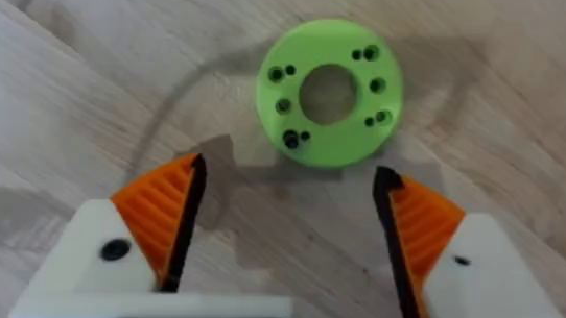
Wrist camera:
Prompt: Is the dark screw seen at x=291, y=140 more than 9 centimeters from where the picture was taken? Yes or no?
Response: yes

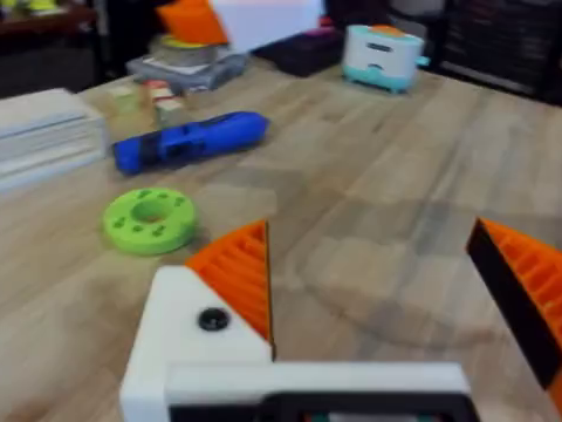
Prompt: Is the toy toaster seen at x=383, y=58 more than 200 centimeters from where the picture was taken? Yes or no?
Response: no

